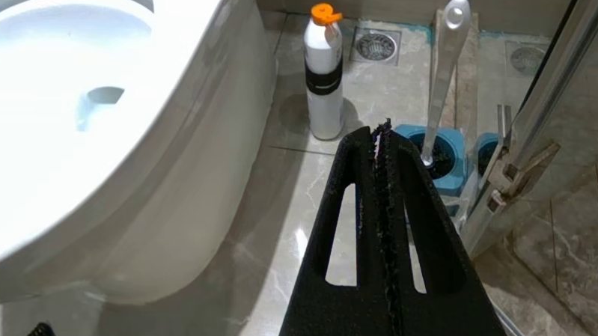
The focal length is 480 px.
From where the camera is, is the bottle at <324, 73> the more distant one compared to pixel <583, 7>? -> yes
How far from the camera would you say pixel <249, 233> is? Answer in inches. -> 32.2
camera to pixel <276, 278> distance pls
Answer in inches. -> 30.3
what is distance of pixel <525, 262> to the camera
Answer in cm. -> 71.9
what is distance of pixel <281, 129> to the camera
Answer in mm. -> 931
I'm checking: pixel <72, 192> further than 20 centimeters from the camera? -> yes
